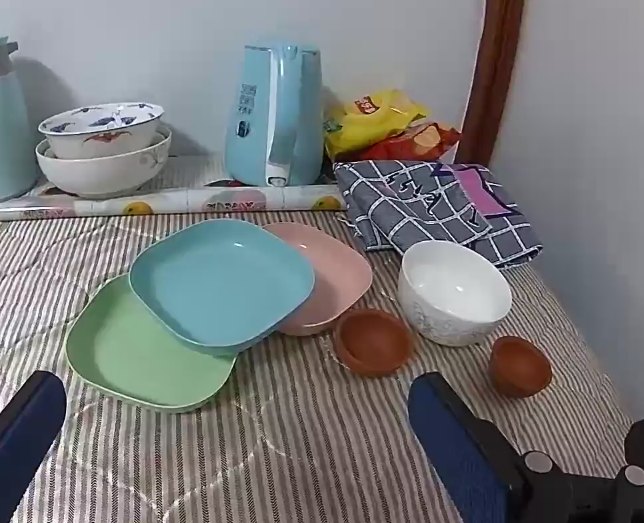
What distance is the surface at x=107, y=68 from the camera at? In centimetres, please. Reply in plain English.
The surface at x=107, y=68 sits 51.9 centimeters from the camera.
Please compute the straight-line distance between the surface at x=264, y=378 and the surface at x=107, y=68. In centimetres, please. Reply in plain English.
The estimated distance from the surface at x=107, y=68 to the surface at x=264, y=378 is 52.1 centimeters.
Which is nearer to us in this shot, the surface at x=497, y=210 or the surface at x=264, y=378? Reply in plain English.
Comparing the surface at x=497, y=210 and the surface at x=264, y=378, the smaller distance from the camera belongs to the surface at x=264, y=378.
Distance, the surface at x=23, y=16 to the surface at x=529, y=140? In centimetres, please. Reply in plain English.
Taking depth into account, the surface at x=23, y=16 and the surface at x=529, y=140 are 88.0 centimeters apart.
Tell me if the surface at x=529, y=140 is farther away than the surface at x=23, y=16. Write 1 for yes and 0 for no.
1
